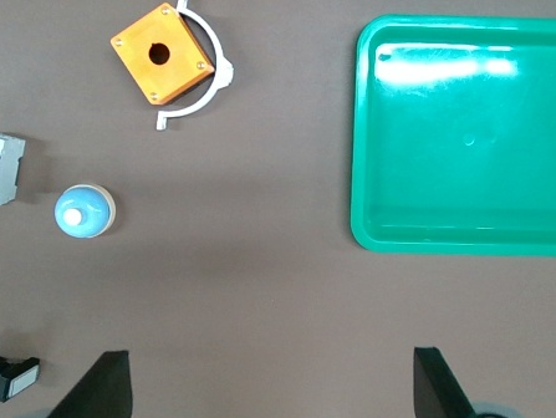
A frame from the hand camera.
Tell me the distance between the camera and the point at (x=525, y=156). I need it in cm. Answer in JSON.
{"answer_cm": 54.2}
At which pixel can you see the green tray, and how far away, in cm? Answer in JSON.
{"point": [500, 156], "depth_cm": 54.4}
